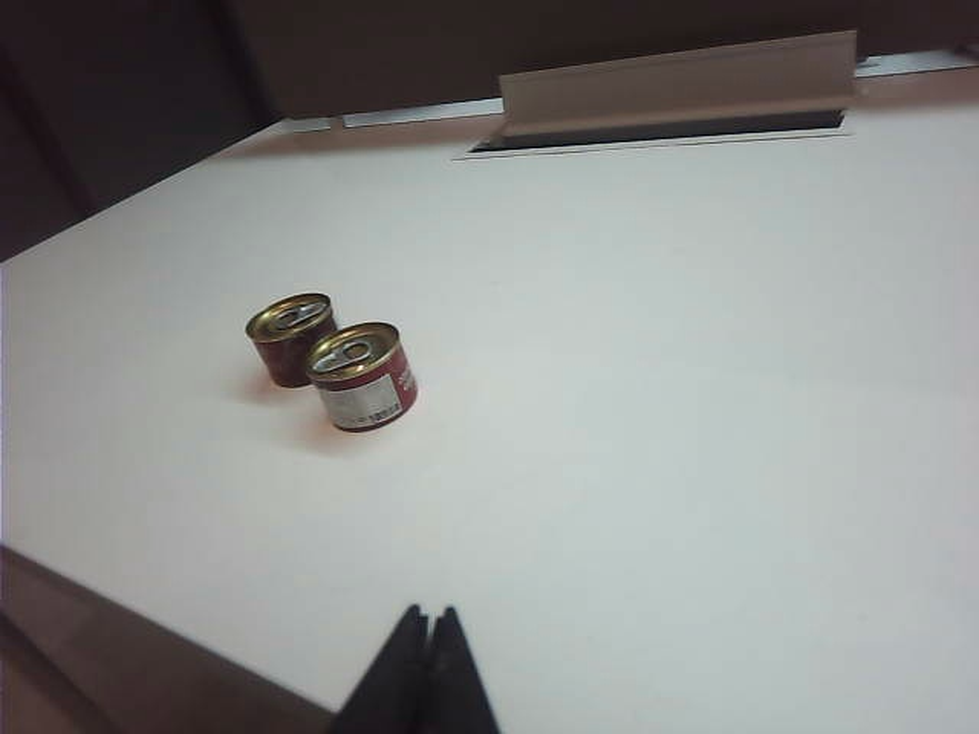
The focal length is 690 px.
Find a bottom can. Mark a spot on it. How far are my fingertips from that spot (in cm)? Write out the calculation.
Where the fingertips would meet: at (433, 635), depth ≈ 9.6 cm
Bottom can: at (358, 367), depth ≈ 36.5 cm
Forward = object depth − fingertip depth = 36.5 − 9.6 = 26.9 cm
Right of the fingertips ≈ -6.4 cm
Down from the fingertips ≈ -3.6 cm
Straight-line distance = √(forward² + right² + down²) = √(26.9² + (-6.4)² + (-3.6)²) = 27.9 cm
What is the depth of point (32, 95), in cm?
91.9
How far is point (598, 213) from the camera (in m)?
0.557
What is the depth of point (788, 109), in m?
0.656
